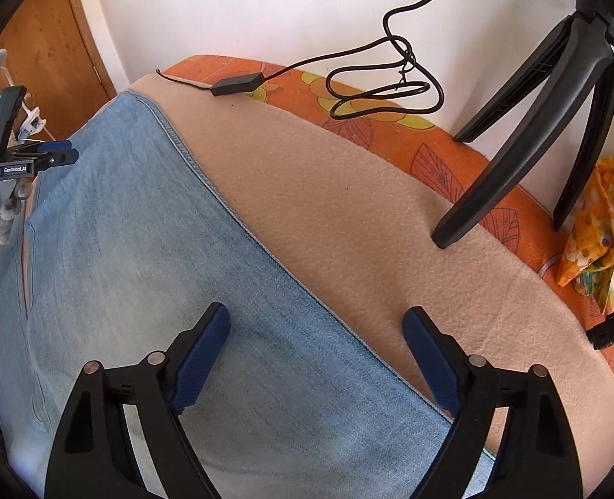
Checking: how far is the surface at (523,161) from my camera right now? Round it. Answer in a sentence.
It's roughly 0.08 meters from the lens.
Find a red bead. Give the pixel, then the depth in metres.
I can't tell, because I don't see any red bead.
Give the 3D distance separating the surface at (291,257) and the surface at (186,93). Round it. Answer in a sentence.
They're about 0.27 meters apart.
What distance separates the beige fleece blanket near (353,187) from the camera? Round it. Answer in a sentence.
I'd estimate 0.15 meters.
